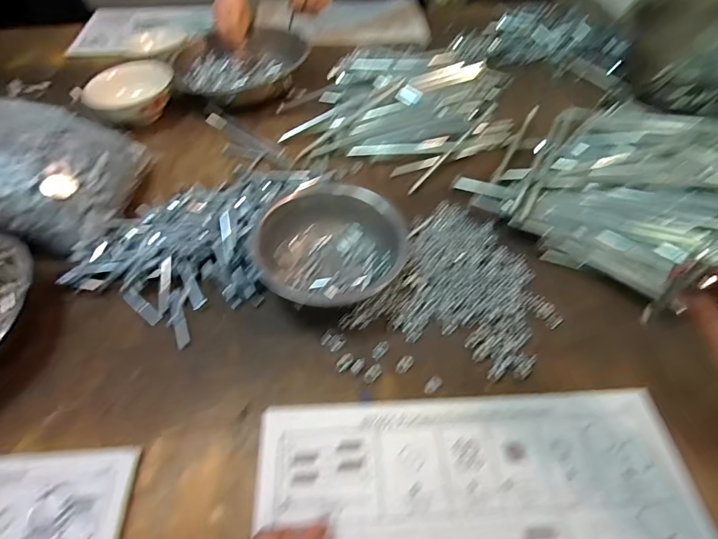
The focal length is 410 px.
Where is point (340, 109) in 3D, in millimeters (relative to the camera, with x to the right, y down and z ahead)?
(-33, -281, 713)

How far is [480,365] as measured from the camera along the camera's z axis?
438mm

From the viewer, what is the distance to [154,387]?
42.8 centimetres

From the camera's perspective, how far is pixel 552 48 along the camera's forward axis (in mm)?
871

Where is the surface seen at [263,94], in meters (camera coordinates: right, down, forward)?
(-0.179, -0.326, 0.761)

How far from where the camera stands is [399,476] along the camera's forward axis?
1.213 ft

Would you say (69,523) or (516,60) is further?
(516,60)

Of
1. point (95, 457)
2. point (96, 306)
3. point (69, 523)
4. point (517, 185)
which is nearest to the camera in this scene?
point (69, 523)

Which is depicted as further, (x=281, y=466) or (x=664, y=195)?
(x=664, y=195)

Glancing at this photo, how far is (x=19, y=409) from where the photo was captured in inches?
16.88

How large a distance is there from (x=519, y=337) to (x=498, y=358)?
0.036 meters

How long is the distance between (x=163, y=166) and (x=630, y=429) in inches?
28.74

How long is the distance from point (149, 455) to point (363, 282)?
278mm

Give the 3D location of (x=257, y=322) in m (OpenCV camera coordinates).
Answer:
(-0.120, 0.063, 0.484)

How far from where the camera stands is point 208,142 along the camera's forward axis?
715 millimetres

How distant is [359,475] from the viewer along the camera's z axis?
1.218 feet

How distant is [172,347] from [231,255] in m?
0.125

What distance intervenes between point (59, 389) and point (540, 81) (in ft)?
3.119

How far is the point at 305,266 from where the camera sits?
0.505m

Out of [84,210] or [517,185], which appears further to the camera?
[517,185]

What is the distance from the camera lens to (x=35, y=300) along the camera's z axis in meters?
0.503

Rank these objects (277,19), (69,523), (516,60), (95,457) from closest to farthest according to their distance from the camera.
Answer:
(69,523)
(95,457)
(516,60)
(277,19)

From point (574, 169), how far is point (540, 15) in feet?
1.972
